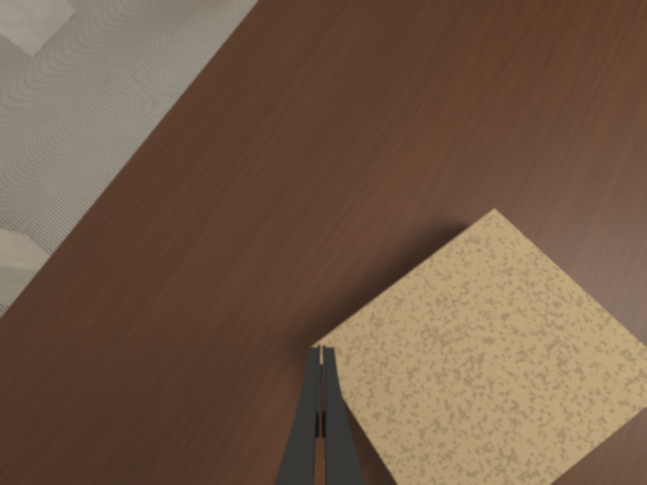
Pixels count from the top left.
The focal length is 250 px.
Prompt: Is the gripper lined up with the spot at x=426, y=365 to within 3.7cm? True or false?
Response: false

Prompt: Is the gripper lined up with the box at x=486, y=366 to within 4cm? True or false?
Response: false

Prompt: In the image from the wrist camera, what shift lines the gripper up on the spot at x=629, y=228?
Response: 22.7cm to the right, 4.5cm up

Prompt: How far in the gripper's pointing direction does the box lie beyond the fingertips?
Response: 0.8cm

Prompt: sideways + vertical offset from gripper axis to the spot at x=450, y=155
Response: 11.3cm to the right, 9.1cm up

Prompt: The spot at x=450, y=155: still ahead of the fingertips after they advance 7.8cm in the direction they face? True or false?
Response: true

